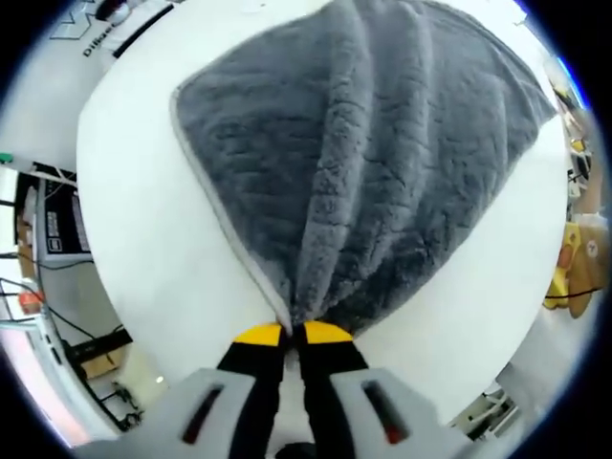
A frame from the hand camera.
real distance the point at [249, 89] to the point at [460, 220] (m): 0.201
the point at [305, 171] depth (from camera) (m): 0.128
camera-to-point at [365, 325] distance (m): 0.121
